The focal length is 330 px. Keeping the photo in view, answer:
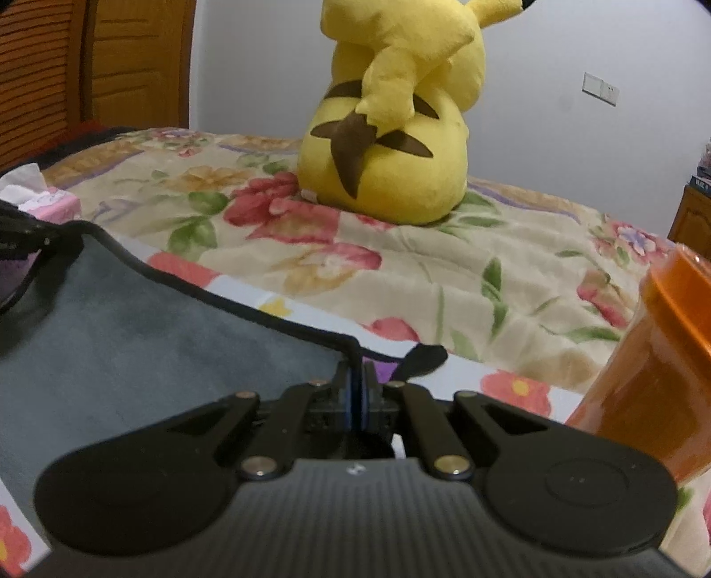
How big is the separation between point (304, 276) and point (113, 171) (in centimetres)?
49.2

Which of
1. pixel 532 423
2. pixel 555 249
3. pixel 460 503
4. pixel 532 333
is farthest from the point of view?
pixel 555 249

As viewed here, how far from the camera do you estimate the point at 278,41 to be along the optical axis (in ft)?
3.821

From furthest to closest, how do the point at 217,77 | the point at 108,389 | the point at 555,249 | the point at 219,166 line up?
the point at 217,77 > the point at 219,166 > the point at 555,249 > the point at 108,389

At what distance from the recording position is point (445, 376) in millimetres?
195

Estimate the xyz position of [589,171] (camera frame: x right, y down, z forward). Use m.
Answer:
(0.991, -0.515, 1.084)

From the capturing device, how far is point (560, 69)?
0.902m

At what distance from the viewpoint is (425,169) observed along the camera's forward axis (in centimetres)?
37.0

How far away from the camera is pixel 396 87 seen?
301 mm

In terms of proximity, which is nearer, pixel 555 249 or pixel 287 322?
pixel 287 322

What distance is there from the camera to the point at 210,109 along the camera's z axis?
145.7cm

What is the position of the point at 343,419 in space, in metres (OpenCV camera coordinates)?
(-0.004, 0.037, 0.090)

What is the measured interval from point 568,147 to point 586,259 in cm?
100.6

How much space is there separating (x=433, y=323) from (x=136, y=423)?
225mm

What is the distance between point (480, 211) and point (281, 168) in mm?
347

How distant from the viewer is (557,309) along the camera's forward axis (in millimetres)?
302

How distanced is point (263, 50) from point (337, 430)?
1689mm

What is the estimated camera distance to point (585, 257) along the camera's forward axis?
424 millimetres

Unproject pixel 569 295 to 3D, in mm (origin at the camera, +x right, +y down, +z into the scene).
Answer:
(252, 4, 334)

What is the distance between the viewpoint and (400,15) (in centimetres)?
25.8

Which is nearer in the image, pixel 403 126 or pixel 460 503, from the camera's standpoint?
pixel 460 503

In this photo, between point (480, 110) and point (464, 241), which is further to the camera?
point (480, 110)

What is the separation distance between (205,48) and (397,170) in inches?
66.55
